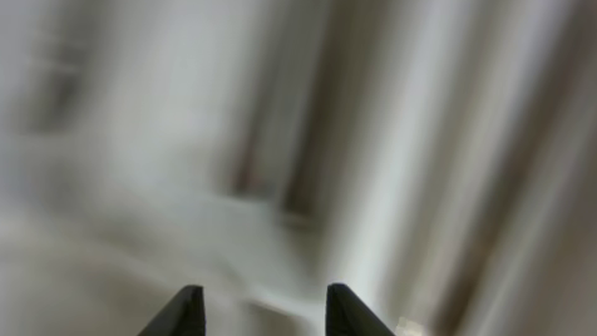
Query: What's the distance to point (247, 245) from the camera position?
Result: 20.5 cm
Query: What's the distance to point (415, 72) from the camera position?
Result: 17.0 cm
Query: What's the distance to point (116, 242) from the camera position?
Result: 22.5 cm
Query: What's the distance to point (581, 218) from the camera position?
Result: 17.0 cm
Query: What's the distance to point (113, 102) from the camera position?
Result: 20.2 cm
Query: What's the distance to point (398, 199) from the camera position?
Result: 18.4 cm
